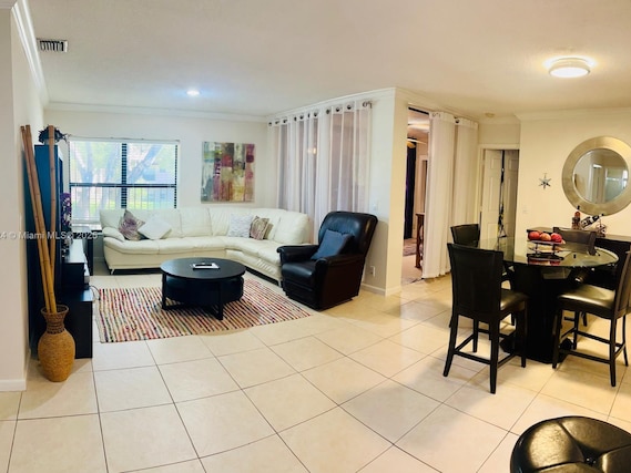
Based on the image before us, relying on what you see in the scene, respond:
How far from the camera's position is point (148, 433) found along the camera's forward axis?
233 cm

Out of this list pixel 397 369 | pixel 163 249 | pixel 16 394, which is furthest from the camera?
pixel 163 249

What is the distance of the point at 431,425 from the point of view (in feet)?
8.26

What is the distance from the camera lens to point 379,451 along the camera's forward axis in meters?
2.26

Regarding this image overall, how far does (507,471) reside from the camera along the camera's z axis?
2.15 meters

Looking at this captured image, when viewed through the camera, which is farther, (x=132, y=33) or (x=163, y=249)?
(x=163, y=249)

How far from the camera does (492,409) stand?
2.74m

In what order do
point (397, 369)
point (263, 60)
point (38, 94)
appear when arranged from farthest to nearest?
point (38, 94)
point (263, 60)
point (397, 369)

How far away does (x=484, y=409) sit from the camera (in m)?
2.73

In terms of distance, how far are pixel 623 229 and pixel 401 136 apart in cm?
300

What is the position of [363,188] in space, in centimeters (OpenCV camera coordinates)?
(60, -60, 542)

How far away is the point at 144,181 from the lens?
7.01 m

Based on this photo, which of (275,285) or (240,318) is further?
(275,285)

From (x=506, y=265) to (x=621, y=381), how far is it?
115 centimetres

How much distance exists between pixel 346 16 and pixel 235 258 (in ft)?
14.2

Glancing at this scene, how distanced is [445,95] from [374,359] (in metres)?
3.33

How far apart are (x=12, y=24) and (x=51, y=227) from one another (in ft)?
4.24

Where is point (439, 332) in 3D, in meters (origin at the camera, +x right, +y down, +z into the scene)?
(1.18, 0.92, 4.10)

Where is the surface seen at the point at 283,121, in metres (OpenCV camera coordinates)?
(-0.52, -1.87, 6.95)

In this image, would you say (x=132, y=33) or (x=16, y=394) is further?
(x=132, y=33)

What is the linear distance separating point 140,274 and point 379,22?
15.4ft

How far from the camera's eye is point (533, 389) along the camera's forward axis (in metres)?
3.05

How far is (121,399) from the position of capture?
268cm
